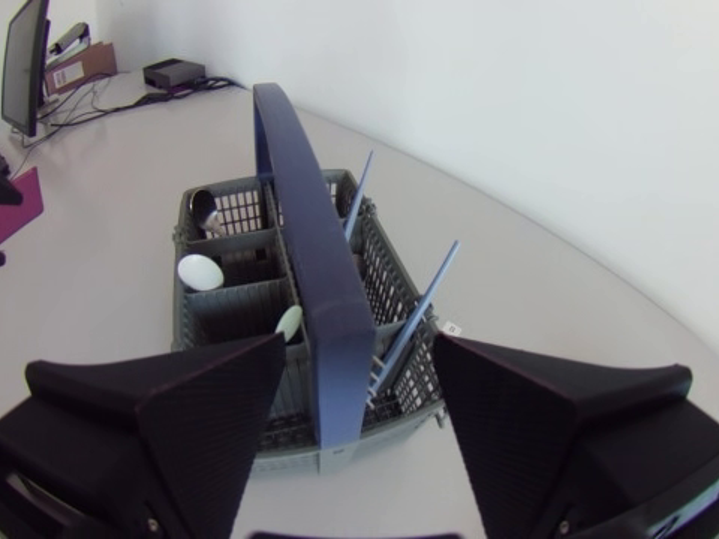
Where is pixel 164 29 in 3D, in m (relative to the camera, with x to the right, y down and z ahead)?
(-0.729, -0.873, 0.865)

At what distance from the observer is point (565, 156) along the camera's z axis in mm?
406

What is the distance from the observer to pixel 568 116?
37.1 centimetres

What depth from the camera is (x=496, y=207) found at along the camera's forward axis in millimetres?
499

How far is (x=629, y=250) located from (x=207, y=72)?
3.726ft

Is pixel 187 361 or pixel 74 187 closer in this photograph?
pixel 187 361

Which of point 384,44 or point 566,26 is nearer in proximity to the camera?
point 566,26

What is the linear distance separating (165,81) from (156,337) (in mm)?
787

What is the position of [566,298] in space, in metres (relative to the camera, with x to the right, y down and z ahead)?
(0.268, 0.041, 0.382)

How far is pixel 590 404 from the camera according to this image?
0.151 ft

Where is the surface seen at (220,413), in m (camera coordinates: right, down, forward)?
(-0.031, 0.033, 0.067)

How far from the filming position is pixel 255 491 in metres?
0.214

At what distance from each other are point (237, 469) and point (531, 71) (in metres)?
0.514

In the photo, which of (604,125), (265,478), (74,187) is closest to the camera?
(265,478)

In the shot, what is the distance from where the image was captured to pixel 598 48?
0.940 ft

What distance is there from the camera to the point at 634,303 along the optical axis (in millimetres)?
387

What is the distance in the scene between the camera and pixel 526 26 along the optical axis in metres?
0.332

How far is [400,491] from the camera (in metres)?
0.226

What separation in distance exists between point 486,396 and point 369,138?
1.945 feet

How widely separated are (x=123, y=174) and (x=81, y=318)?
0.300m

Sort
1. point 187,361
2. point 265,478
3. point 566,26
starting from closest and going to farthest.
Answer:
1. point 187,361
2. point 265,478
3. point 566,26

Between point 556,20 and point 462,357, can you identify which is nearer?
point 462,357

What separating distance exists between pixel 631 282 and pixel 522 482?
0.536 meters
